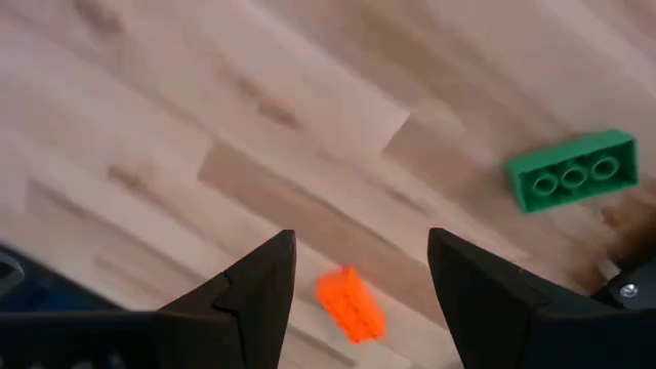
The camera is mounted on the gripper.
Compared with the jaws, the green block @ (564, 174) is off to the right.
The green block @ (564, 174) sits twenty centimetres from the camera.
